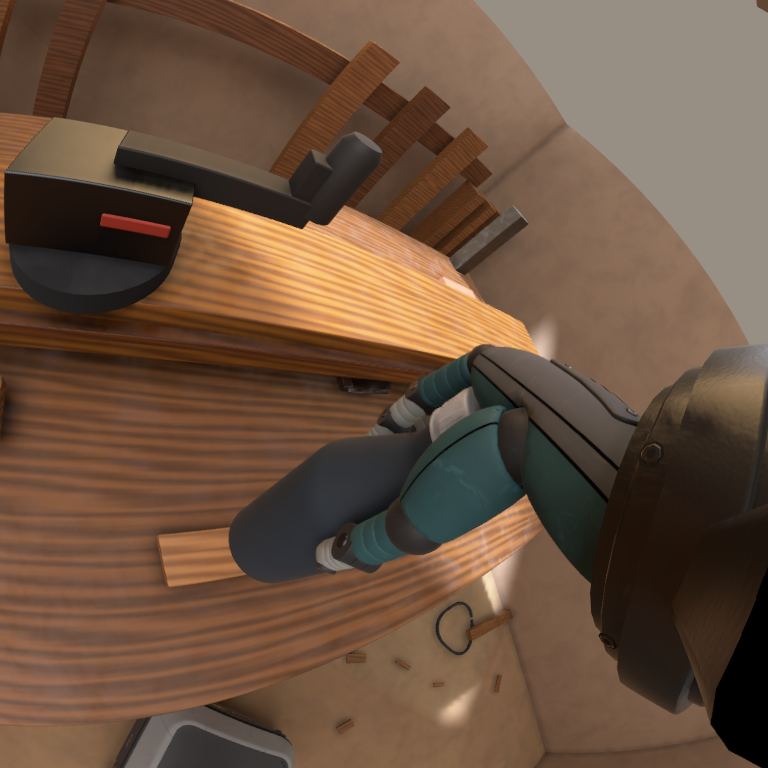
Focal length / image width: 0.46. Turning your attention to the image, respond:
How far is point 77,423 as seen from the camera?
255 mm

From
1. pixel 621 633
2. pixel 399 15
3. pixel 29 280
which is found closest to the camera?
pixel 621 633

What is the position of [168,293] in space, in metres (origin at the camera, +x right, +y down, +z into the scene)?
(-0.200, -0.084, 0.278)

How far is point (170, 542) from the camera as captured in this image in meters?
0.26

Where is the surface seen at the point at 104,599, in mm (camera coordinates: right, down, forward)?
(-246, 190, 199)

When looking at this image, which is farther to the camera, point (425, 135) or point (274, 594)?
point (425, 135)

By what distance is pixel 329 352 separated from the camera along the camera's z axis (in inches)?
16.86

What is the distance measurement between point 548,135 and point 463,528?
2.35 meters

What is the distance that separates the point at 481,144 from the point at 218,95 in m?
1.16

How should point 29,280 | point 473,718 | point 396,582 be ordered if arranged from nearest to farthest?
point 29,280, point 396,582, point 473,718

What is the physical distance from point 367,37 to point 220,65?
603mm

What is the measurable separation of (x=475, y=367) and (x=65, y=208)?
0.962 feet

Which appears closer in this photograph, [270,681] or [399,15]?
[270,681]

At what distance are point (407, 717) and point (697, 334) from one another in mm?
2040

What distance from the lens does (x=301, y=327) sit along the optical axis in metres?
0.38

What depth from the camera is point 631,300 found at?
1.33 meters

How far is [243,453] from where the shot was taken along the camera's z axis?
374 millimetres

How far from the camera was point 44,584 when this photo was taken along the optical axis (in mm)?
164

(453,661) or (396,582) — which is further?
(453,661)

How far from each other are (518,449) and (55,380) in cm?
41.0

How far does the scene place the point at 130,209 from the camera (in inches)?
7.51

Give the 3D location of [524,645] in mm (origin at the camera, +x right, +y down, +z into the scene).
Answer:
(807, 1501, 1519)

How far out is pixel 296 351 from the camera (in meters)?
0.39
